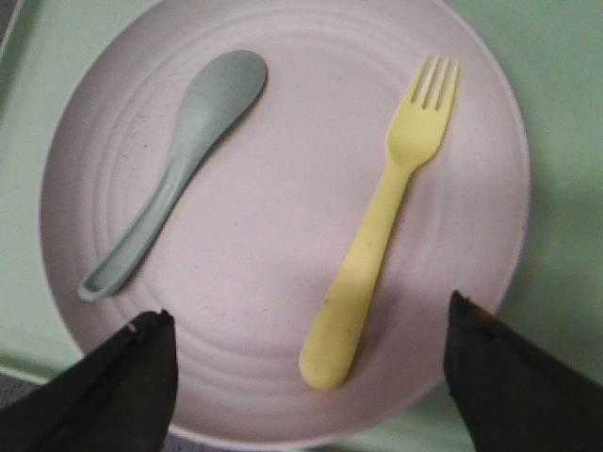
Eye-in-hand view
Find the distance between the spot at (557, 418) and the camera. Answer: 69 millimeters
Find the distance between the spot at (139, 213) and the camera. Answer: 237 millimeters
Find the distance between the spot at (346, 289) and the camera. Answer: 206 millimeters
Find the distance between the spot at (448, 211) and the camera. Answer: 216 millimeters
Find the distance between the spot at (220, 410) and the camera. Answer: 194 millimeters
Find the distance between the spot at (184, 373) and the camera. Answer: 209 millimeters
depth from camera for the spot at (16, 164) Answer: 267 millimeters
